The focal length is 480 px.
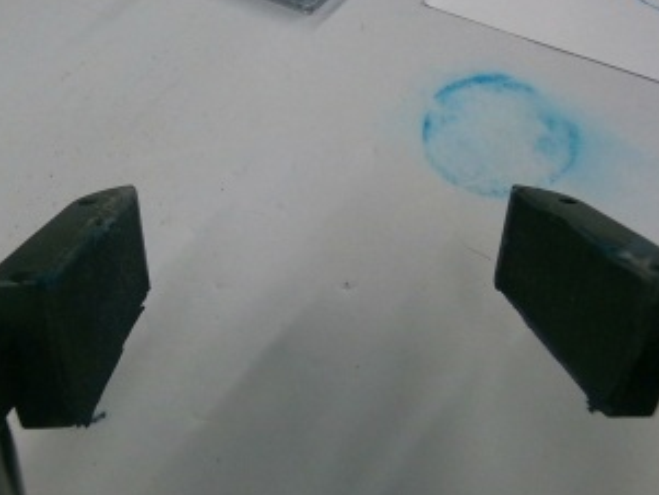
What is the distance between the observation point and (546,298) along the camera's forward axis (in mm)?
90

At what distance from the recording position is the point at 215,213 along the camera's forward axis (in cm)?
14.6

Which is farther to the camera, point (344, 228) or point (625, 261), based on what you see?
point (344, 228)

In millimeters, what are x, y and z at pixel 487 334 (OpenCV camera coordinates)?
(39, 21, 120)

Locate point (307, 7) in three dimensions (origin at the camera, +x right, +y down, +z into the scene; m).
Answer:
(-0.009, -0.095, 0.187)

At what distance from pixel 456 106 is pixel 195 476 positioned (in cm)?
13.2

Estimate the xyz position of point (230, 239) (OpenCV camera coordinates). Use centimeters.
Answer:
(-3.0, -0.2, 14.0)

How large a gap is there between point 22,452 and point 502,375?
0.12 metres

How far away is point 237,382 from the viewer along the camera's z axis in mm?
120

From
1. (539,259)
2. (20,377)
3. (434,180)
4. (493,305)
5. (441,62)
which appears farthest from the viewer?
(441,62)

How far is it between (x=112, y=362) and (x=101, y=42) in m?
0.17

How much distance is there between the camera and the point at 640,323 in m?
0.07

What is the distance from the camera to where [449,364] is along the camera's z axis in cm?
11.8

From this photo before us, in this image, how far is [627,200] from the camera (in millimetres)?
135

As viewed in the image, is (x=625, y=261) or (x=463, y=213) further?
(x=463, y=213)

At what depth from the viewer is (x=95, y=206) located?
0.09 m

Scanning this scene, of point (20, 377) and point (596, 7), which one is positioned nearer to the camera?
point (20, 377)

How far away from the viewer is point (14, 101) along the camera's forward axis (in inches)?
7.17

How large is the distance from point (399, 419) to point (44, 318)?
0.08 m

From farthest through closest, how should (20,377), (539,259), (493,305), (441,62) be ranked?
(441,62) → (493,305) → (539,259) → (20,377)

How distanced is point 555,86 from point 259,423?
0.450 ft

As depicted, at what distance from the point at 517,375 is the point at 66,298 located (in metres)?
0.10

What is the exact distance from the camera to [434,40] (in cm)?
17.3
